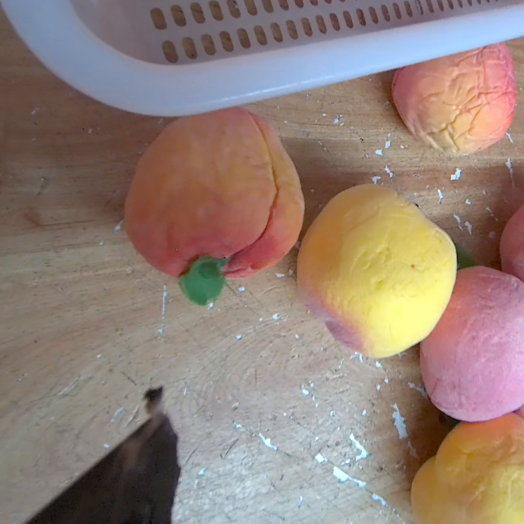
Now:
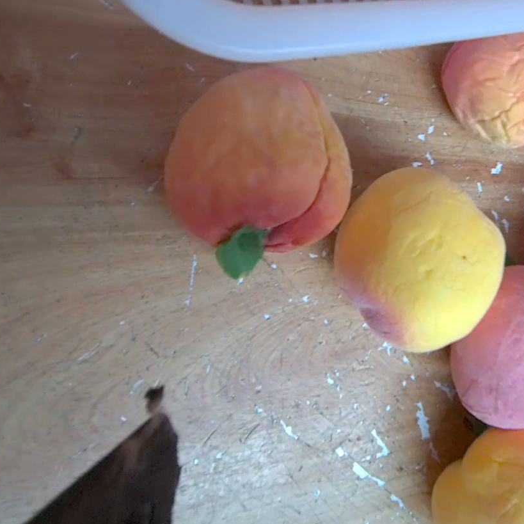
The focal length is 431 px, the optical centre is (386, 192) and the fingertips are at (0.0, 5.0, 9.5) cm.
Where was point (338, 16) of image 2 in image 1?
[278, 58]
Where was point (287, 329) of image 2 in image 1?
[259, 346]
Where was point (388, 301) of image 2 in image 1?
[344, 312]
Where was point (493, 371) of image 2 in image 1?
[454, 368]
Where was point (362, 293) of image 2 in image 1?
[322, 308]
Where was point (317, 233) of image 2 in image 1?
[274, 256]
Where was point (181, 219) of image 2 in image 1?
[144, 255]
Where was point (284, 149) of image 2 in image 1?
[231, 183]
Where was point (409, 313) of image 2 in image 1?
[365, 322]
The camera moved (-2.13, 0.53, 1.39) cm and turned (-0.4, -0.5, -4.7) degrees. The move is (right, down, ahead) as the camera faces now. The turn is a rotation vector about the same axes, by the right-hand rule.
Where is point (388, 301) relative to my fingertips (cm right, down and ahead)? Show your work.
Same point in image 1: (344, 312)
Lens distortion: small
Without the rotation = (344, 312) rotated by (0.4, 0.5, 4.7) degrees = (338, 305)
Disparity in x = 338 − 388 = -50 px
Pixels from centre = 338 − 386 = -48 px
Depth = (focal length × move right − pixels from centre × move ahead) / disparity = (431 × (-2.13) − (-48) × 1.39) / (-50) = (-918.03 − (-66.72)) / (-50) = -851.31 / (-50) = 17.0 cm
Right of the camera ≈ 0.1 cm
Down from the camera ≈ 4.0 cm
Offset = (right, down, depth) − fingertips = (0.1, 4.0, 17.0) − (0.0, 5.0, 9.5) = (0.1, -1.0, 7.5) cm
Would the fingertips close on that exact spot? no
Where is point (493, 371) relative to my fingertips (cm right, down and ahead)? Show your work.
Same point in image 1: (454, 368)
Lens distortion: small
Without the rotation = (454, 368) rotated by (0.4, 0.5, 4.7) degrees = (443, 370)
Disparity in x = 443 − 493 = -50 px
Pixels from centre = 443 − 386 = 57 px
Depth = (focal length × move right − pixels from centre × move ahead) / disparity = (431 × (-2.13) − 57 × 1.39) / (-50) = (-918.03 − 79.23) / (-50) = -997.26 / (-50) = 19.9 cm
Right of the camera ≈ 5.0 cm
Down from the camera ≈ 7.7 cm
Offset = (right, down, depth) − fingertips = (5.0, 7.7, 19.9) − (0.0, 5.0, 9.5) = (5.0, 2.7, 10.4) cm
Would the fingertips close on that exact spot? no
